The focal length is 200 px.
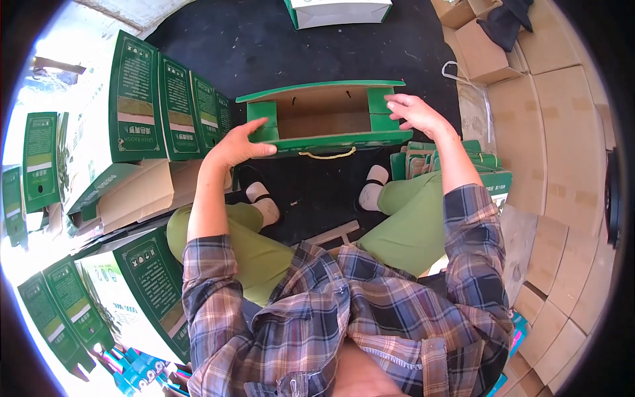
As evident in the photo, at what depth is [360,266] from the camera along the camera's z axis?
0.378 m

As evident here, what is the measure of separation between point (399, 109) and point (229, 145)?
0.317m

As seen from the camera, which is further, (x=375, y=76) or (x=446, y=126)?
(x=375, y=76)

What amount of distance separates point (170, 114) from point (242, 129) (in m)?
0.170

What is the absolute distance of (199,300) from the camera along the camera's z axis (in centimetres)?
22.1

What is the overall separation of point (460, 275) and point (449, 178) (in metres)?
0.163

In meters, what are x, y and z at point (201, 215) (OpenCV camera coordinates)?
(-0.175, 0.028, 0.287)

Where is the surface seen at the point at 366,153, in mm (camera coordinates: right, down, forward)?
(189, -152, 671)

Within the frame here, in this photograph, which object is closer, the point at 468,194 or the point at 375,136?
the point at 468,194

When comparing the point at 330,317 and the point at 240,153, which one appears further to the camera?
the point at 240,153

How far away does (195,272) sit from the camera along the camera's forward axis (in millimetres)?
258

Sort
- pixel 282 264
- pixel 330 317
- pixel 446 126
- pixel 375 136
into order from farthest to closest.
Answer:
pixel 282 264, pixel 375 136, pixel 446 126, pixel 330 317

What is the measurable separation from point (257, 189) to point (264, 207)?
93 mm

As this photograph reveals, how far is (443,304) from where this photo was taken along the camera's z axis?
185 mm

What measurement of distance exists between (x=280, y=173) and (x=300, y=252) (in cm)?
34.4

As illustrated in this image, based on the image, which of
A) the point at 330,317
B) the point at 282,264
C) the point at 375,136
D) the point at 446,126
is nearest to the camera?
the point at 330,317

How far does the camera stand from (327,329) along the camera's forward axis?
0.674 feet

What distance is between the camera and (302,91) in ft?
1.418

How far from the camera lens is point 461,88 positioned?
23.98 inches

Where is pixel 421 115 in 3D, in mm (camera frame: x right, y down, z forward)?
(196, -146, 303)

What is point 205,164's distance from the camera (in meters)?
0.299

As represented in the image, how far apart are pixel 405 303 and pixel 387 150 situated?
538mm

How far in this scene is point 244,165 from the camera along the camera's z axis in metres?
0.697
